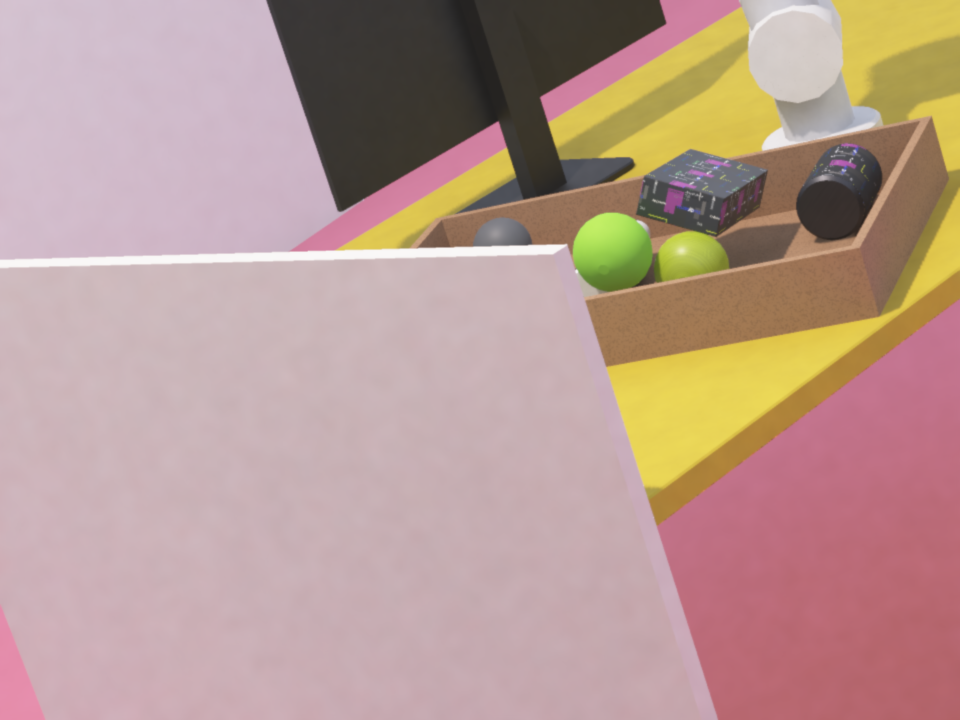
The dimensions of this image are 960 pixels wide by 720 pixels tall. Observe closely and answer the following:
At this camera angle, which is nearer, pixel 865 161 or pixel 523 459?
pixel 523 459

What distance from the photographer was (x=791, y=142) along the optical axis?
373.7cm

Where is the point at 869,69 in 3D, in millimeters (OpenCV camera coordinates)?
(491, -366, 4065)

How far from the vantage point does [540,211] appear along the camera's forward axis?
369.4 centimetres

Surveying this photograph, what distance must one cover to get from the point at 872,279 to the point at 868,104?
0.765 metres

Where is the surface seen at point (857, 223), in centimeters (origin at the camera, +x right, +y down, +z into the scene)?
(40.2, -14.5, 343.3)

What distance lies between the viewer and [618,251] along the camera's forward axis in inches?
131.15

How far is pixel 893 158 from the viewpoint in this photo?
3.539 m

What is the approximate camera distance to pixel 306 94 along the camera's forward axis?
371.0 cm

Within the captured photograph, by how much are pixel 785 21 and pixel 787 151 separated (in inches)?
6.82

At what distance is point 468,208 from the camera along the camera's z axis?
399.7cm

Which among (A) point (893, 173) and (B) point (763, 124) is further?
(B) point (763, 124)

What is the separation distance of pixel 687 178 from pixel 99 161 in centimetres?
310.4

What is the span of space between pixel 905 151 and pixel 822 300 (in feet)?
0.967

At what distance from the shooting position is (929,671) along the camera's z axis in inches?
157.56

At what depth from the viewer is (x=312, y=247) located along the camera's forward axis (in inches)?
265.97

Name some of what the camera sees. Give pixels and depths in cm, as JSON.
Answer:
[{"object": "monitor", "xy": [448, 83], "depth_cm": 386.4}, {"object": "box", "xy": [701, 192], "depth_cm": 336.4}]

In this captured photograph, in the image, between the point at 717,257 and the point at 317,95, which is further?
the point at 317,95
